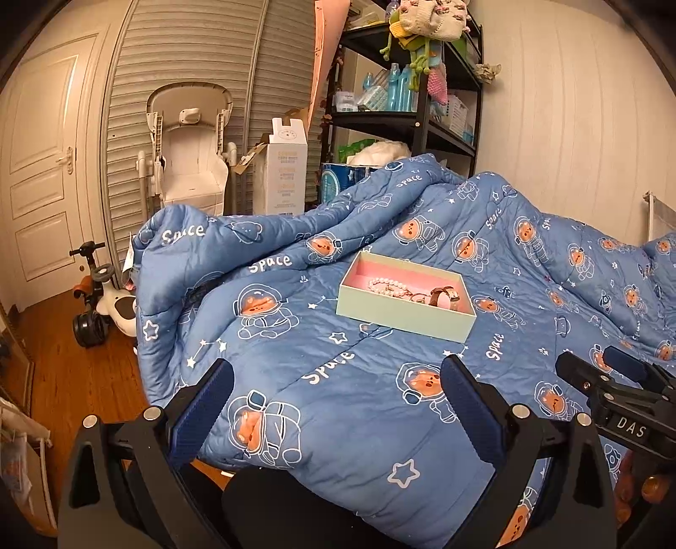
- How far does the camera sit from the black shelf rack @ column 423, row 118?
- It's roughly 721mm from the lens.
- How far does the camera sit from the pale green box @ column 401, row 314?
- It's roughly 348mm from the lens.
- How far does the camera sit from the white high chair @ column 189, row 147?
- It's roughly 1073mm from the lens.
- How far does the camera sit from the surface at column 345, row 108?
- It's roughly 927mm from the lens.
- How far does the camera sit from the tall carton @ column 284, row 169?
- It's roughly 656mm from the lens.
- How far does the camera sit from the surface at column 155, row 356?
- It's roughly 280mm from the lens.
